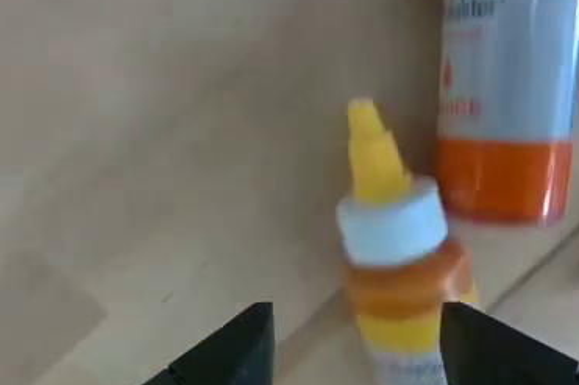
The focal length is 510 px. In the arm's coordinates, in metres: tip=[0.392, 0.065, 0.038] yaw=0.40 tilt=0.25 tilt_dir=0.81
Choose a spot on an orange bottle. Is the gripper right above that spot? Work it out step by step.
Orange bottle: pixel (507, 98)
Spot straight below the gripper: (319, 265)
Offset right in the picture: about 0.040 m
Offset up in the picture: about 0.049 m
Picture right, in the arm's axes = (cos(yaw), sin(yaw)) = (cos(0.40), sin(0.40)) = (0.921, 0.389)
Picture up, in the arm's axes = (-sin(yaw), cos(yaw)) = (-0.389, 0.921)
Move = offset right * picture right + offset up * picture up = 0.040 * (0.921, 0.389) + 0.049 * (-0.389, 0.921) = (0.018, 0.061) m
Target = tip + move = (0.392, 0.065) + (0.018, 0.061) = (0.410, 0.126) m
Length of the move = sqrt(0.018^2 + 0.061^2) = 0.064 m
Lined up (within 0.02 m)? 0.064 >= 0.02, so no
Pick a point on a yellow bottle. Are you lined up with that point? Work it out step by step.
Yellow bottle: pixel (392, 284)
Spot straight below the gripper: (319, 265)
Offset right in the picture: about 0.013 m
Offset up in the picture: about 0.002 m
Picture right, in the arm's axes = (cos(yaw), sin(yaw)) = (cos(0.40), sin(0.40)) = (0.921, 0.389)
Picture up, in the arm's axes = (-sin(yaw), cos(yaw)) = (-0.389, 0.921)
Move = offset right * picture right + offset up * picture up = 0.013 * (0.921, 0.389) + 0.002 * (-0.389, 0.921) = (0.011, 0.007) m
Target = tip + move = (0.392, 0.065) + (0.011, 0.007) = (0.403, 0.072) m
Length of the move = sqrt(0.011^2 + 0.007^2) = 0.013 m
Lined up (within 0.02 m)? 0.013 < 0.02, so yes
